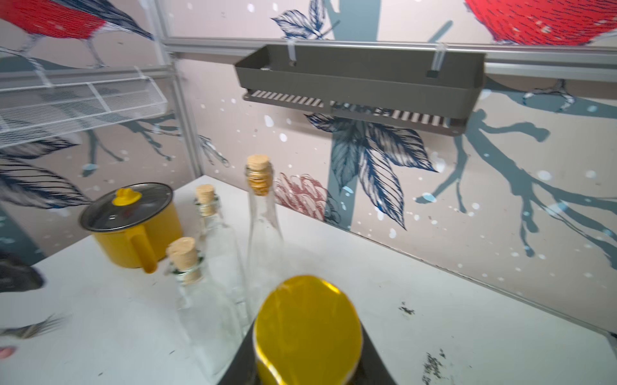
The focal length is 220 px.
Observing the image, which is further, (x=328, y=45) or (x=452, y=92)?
(x=328, y=45)

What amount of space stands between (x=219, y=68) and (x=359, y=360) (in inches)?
28.84

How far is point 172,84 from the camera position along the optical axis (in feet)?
2.31

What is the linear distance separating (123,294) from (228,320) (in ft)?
1.19

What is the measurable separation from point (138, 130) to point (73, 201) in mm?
245

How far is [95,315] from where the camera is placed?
1.360ft

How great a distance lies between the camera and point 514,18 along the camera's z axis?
0.33 m

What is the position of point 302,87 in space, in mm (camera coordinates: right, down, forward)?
(-8, -158, 357)

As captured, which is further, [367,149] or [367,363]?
[367,149]

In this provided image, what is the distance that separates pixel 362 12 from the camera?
41.6cm

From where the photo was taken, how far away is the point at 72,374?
343mm

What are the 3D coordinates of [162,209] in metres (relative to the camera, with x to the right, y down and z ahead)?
(-0.320, 0.040, 0.478)

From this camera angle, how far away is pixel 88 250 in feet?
1.77

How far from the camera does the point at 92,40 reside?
0.53 meters

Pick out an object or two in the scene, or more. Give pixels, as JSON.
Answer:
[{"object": "gold cap", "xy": [307, 329]}]

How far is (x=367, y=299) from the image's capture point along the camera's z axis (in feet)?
1.49

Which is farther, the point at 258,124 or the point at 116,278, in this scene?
the point at 258,124

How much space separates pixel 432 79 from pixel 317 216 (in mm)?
449
